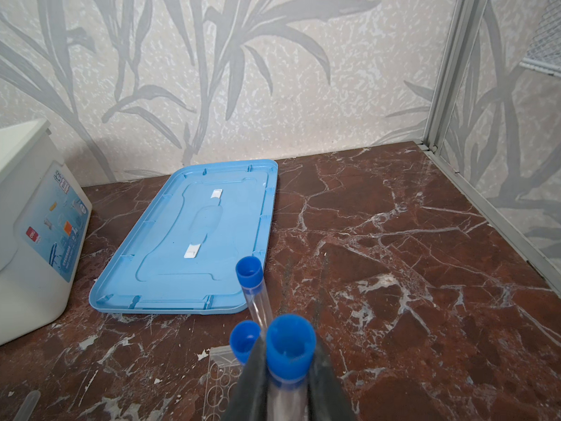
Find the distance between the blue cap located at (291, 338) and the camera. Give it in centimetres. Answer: 8.0
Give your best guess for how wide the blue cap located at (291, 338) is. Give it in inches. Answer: 0.6
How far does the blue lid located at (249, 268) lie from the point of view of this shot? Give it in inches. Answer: 5.8
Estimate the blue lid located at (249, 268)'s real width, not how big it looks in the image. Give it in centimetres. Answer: 1.6
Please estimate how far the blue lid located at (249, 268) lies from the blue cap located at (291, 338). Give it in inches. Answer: 2.8
